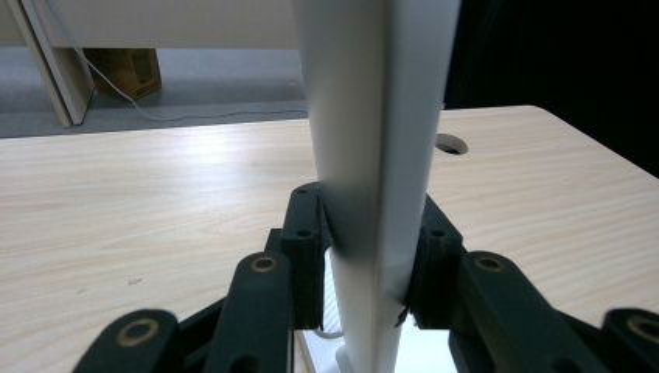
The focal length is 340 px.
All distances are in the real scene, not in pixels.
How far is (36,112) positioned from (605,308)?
200.2 centimetres

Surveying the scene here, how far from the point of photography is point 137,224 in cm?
28.0

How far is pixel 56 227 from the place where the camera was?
0.267 meters

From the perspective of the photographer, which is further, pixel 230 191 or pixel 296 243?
pixel 230 191

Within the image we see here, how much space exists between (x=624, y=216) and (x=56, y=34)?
5.542 feet

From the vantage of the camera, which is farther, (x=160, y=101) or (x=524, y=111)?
(x=160, y=101)

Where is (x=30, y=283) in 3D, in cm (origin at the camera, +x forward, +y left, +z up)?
(22.9, 20.5, -6.6)

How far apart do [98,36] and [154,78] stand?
473 millimetres

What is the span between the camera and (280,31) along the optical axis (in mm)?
1493

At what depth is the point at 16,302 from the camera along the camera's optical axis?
0.717ft

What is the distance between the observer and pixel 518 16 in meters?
1.250

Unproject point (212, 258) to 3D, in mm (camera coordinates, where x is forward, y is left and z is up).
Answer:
(264, 92, -56)

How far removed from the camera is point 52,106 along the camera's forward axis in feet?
5.041

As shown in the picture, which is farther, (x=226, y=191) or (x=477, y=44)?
(x=477, y=44)

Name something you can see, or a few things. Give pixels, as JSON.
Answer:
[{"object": "stem", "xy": [373, 140]}]

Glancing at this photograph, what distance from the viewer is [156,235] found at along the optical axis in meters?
0.273

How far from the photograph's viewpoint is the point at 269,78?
6.890 feet

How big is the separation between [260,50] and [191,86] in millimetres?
730
